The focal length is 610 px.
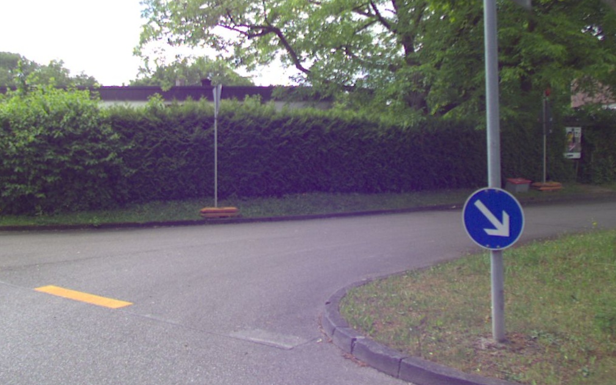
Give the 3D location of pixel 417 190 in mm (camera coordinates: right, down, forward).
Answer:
(3128, -62, 18435)

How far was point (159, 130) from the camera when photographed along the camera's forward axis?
14150mm

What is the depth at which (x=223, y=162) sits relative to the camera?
15.0 meters

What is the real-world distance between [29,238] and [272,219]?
18.1 ft

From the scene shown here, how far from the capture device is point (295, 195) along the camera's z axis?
16241mm

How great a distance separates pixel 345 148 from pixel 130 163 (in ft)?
19.5

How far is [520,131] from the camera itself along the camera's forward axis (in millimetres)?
19855

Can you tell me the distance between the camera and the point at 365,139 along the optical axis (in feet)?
56.3

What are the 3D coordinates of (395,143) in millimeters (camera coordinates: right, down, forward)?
(2406, -1367, 17608)

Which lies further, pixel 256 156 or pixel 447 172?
pixel 447 172

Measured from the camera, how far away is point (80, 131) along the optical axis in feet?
42.6

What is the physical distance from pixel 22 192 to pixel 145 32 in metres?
13.1

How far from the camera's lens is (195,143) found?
1448 centimetres

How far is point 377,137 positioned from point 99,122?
7.72 metres

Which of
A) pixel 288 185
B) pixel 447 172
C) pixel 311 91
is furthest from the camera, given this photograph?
pixel 311 91

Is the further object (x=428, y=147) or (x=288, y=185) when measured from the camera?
(x=428, y=147)

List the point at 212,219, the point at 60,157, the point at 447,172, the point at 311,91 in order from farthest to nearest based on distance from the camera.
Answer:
the point at 311,91, the point at 447,172, the point at 212,219, the point at 60,157

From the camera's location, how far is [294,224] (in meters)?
13.5

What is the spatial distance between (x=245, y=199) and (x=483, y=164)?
7.95 m

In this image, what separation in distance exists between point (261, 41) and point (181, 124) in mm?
13634

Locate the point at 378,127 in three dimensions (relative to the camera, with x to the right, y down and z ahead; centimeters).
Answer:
(195, -179, 1747)

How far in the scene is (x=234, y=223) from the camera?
13894 millimetres

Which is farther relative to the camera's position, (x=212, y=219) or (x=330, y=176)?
(x=330, y=176)
